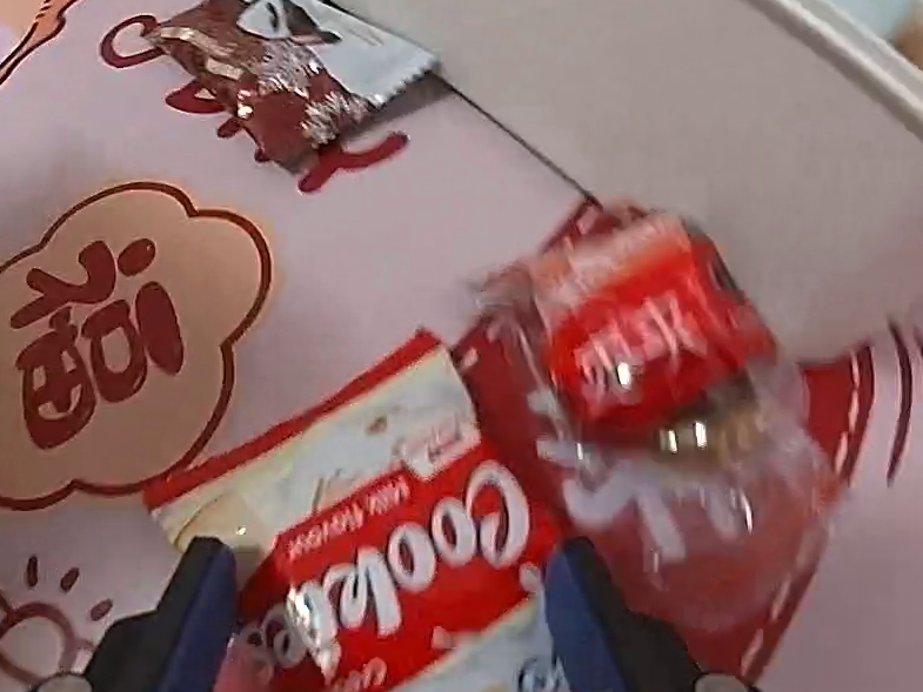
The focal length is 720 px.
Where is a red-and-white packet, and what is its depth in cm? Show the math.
Location: (389, 545)
Endpoints: (255, 660), (533, 499)
Size in the image = sqrt((533 - 255)^2 + (660 - 499)^2) = 321 px
True size ≈ 5.7 cm
Depth = focal length * true size / size in the image = 720 * 5.7 / 321 = 12.8 cm
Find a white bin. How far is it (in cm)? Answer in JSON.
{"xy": [624, 37], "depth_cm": 12.4}
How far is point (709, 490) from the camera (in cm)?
12.4
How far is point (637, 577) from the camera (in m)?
0.134
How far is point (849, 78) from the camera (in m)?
0.088
